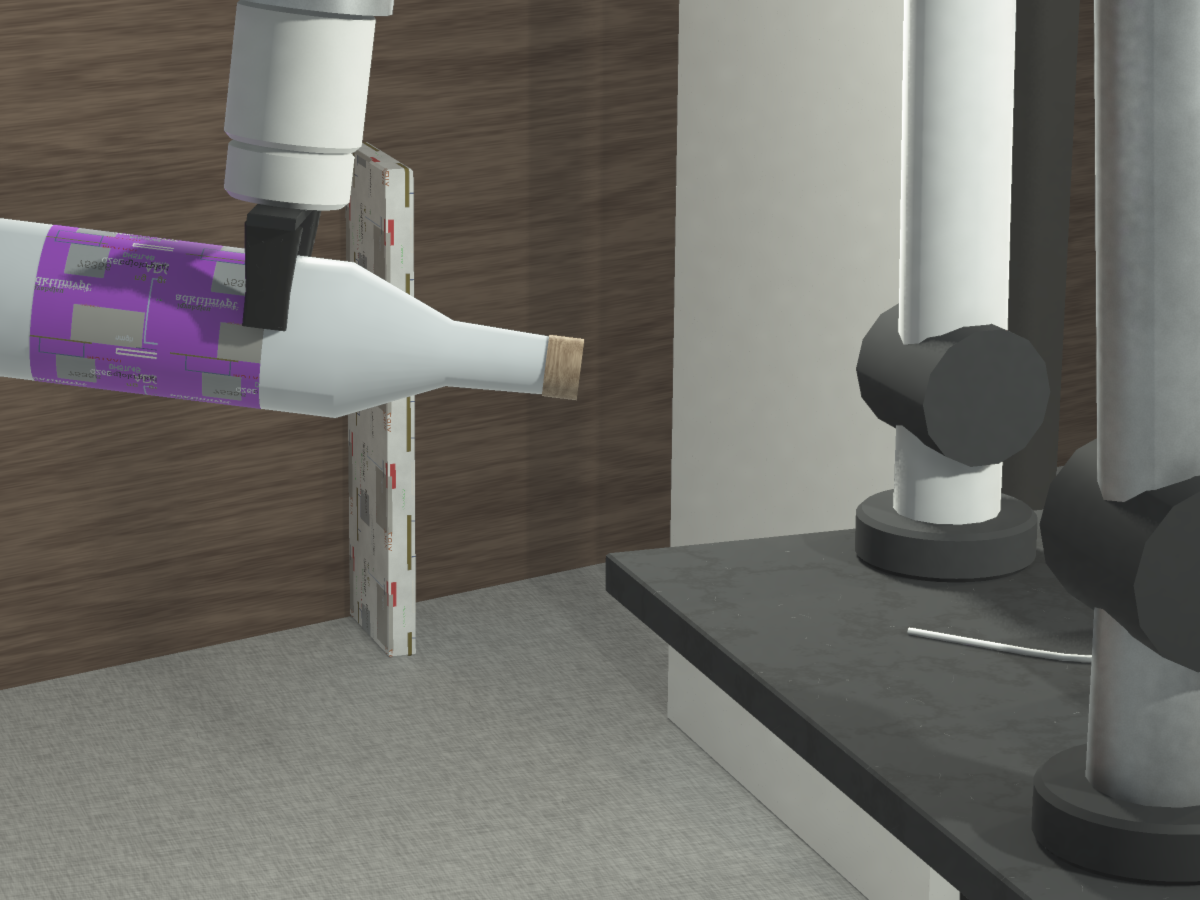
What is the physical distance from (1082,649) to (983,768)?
0.765ft

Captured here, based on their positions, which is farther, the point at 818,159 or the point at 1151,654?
the point at 818,159

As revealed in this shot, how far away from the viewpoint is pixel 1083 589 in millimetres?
1793

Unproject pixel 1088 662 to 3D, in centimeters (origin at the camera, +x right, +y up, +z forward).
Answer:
(31.4, -13.6, 212.0)

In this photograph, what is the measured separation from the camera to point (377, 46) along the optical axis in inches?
190.86

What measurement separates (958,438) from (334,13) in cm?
82.5

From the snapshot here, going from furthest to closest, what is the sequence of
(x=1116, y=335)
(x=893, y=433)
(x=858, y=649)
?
(x=893, y=433) → (x=858, y=649) → (x=1116, y=335)

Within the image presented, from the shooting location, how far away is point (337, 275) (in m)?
1.577

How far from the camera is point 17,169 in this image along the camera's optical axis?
454.6 centimetres

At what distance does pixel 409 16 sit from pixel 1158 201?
3.263 metres

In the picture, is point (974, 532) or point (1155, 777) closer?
point (1155, 777)

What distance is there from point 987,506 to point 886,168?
1.537 metres

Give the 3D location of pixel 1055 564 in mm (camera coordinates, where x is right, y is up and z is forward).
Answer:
(251, -63, 1821)

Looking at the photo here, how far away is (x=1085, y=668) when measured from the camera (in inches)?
83.10

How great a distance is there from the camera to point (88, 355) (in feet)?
5.147

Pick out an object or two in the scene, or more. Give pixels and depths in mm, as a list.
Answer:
- bottle (204, 346): 1564 mm

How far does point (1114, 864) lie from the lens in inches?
69.89

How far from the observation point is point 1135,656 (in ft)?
5.817
